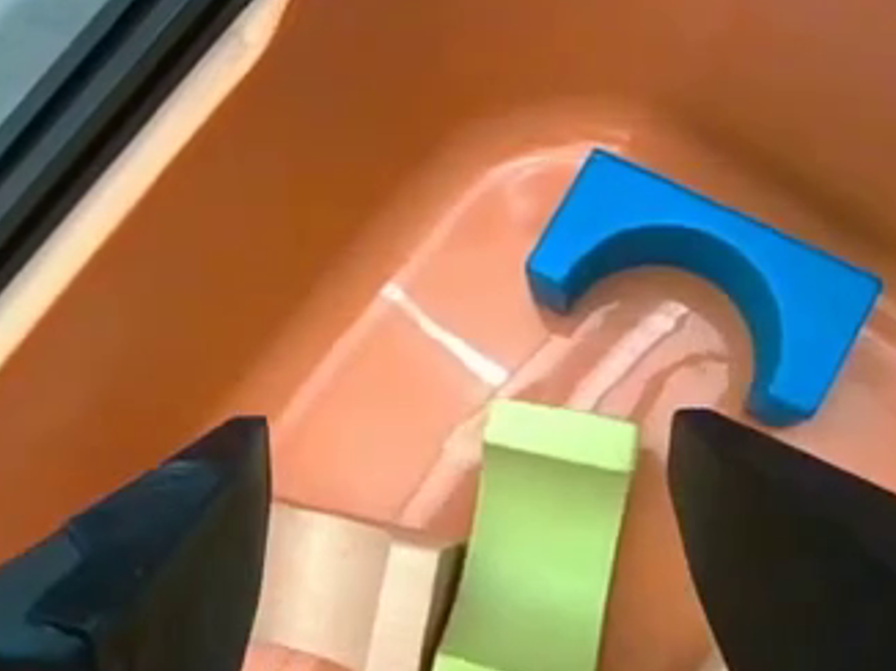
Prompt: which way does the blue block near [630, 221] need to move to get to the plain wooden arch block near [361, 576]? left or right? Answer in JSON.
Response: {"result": "left"}

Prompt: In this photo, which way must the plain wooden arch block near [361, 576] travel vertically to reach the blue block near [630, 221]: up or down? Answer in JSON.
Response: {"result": "up"}

